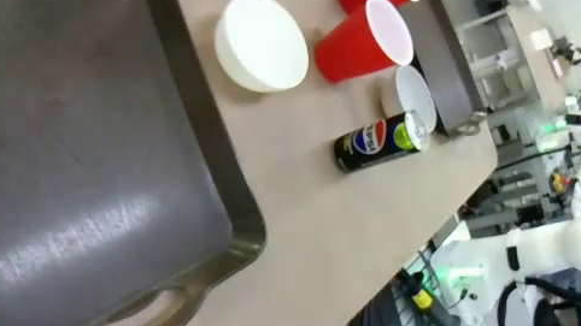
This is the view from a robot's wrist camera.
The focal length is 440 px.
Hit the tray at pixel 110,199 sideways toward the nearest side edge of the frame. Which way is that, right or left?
Left.
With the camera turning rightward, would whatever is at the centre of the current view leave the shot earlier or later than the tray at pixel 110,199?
Later.
